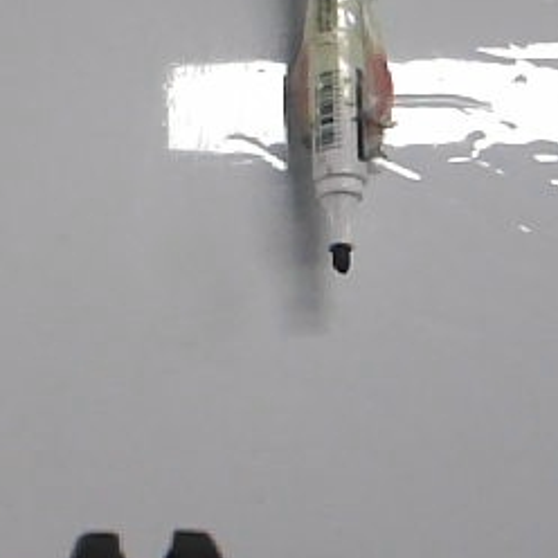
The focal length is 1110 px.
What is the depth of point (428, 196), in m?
0.322
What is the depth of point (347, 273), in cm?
31.4
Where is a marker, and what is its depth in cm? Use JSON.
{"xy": [340, 88], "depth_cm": 30.7}
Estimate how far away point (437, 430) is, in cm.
30.2
